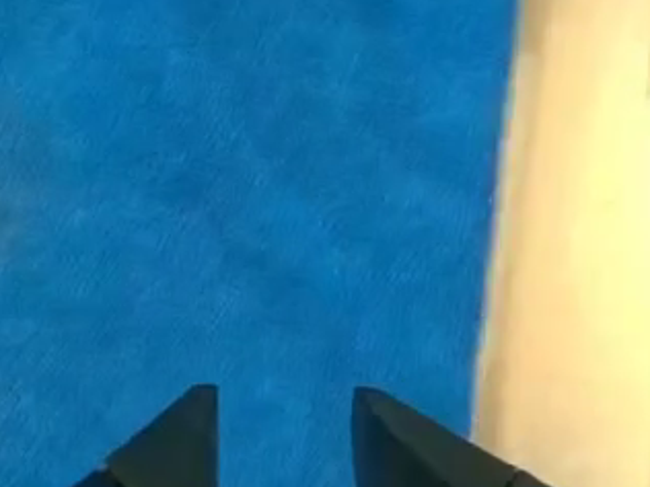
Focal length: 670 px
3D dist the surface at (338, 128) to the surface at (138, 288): 6.0 cm
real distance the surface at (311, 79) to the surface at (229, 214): 3.9 cm
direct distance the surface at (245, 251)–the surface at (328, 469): 5.1 cm
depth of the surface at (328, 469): 14.2 cm
